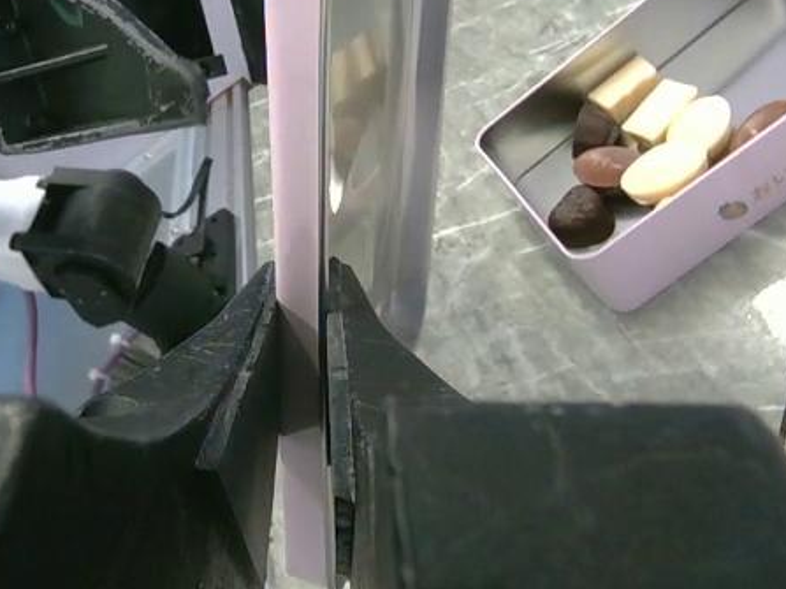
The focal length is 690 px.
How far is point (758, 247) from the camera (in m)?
0.304
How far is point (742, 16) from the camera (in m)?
0.377
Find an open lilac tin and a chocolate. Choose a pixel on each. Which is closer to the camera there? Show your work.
Open lilac tin: pixel (741, 217), depth: about 30.4 cm
Chocolate: pixel (651, 139), depth: about 35.0 cm
Depths: 30.4 < 35.0
Closer: open lilac tin
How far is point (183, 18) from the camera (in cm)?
27.7
